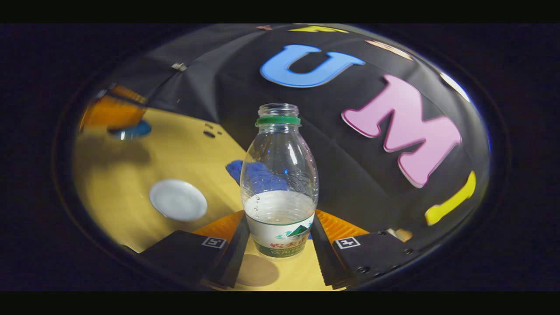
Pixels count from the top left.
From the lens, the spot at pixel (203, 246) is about 6.9 centimeters away.
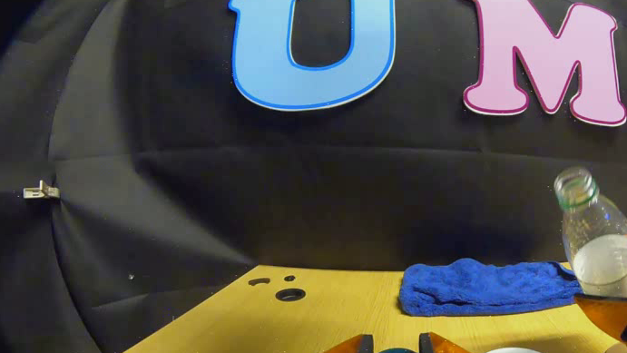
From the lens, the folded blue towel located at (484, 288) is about 37.3 centimeters away.
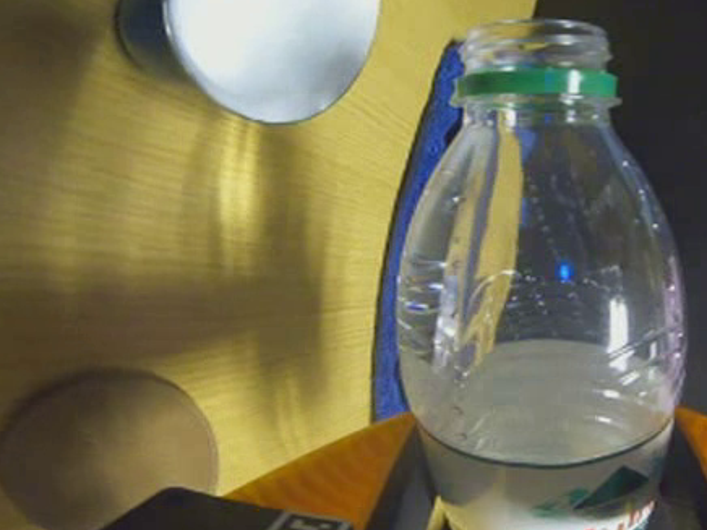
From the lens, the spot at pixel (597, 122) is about 9.6 centimeters away.
